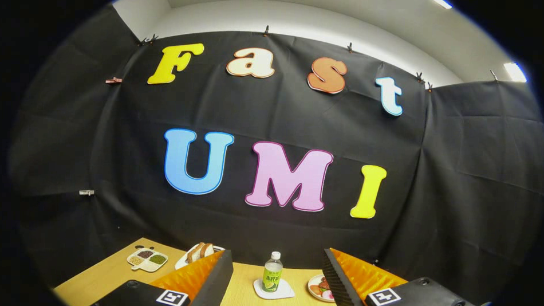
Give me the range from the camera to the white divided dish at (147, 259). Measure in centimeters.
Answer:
53 centimetres
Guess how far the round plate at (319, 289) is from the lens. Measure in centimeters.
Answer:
50 centimetres
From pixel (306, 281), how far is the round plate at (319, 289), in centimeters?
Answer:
9 centimetres
